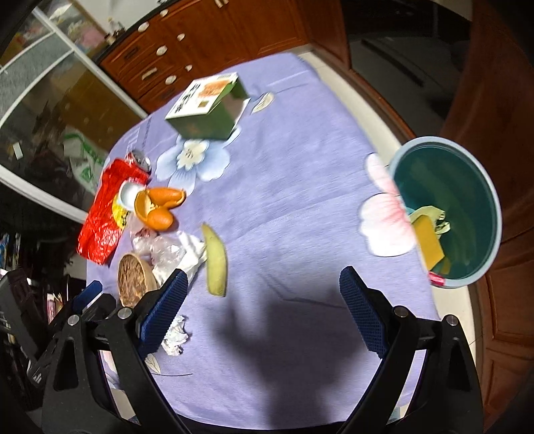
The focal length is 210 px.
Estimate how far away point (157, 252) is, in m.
0.215
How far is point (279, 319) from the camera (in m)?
0.182
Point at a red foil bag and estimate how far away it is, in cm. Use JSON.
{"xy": [103, 213], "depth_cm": 29.3}
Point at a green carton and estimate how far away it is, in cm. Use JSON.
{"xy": [207, 106], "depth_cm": 23.7}
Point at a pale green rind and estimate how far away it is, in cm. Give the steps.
Pixel: (215, 260)
Edges: (212, 228), (219, 297)
Span in the image = √((219 - 212)² + (297 - 228)²) = 69 px
Physical span ≈ 8.0 cm
Distance = focal length · physical span / span in the image = 210 · 8.0 / 69 = 24.3 cm
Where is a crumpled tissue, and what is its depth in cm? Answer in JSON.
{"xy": [175, 337], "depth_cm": 19.5}
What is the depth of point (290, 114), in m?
0.265
